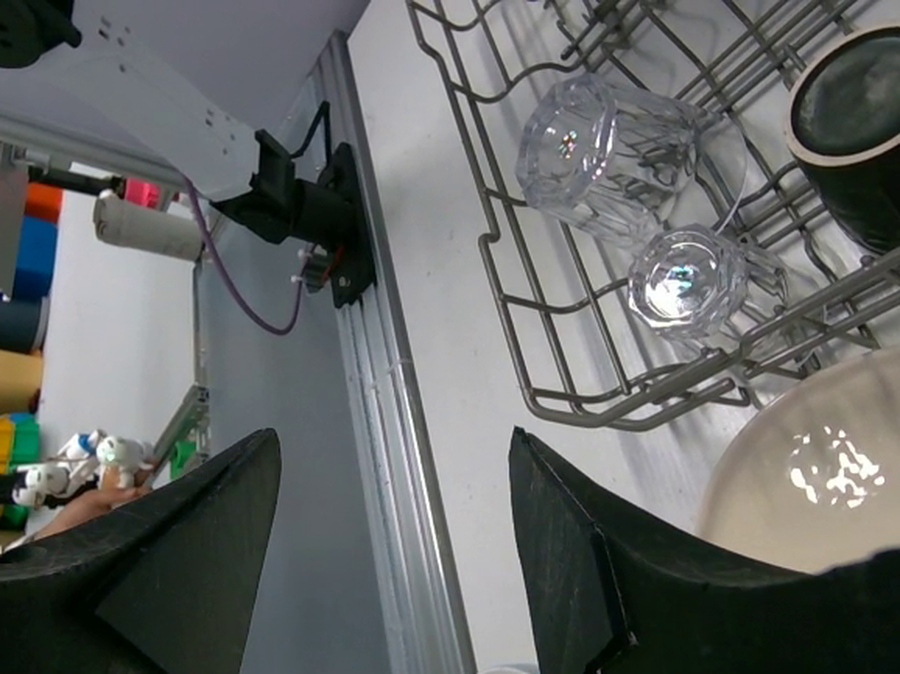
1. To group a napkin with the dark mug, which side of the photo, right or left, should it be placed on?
Right
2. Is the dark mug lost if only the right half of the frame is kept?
No
